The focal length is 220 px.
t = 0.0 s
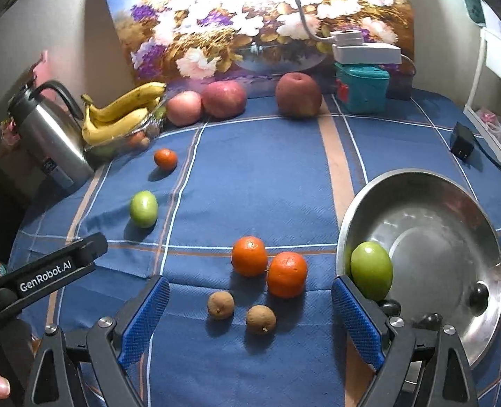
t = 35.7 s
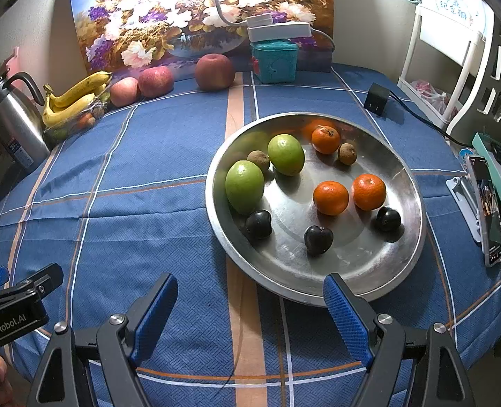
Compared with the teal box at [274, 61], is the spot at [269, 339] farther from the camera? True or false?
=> false
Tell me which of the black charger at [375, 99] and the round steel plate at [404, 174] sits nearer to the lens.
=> The round steel plate is closest.
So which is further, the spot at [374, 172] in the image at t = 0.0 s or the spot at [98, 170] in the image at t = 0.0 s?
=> The spot at [98, 170] in the image at t = 0.0 s, it's more distant.
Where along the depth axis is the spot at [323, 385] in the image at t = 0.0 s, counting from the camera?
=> Estimated at 0.125 m.
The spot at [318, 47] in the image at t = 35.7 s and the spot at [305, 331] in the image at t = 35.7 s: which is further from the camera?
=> Probably the spot at [318, 47] in the image at t = 35.7 s.
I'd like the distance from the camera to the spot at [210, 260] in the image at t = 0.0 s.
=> Around 0.215 m.
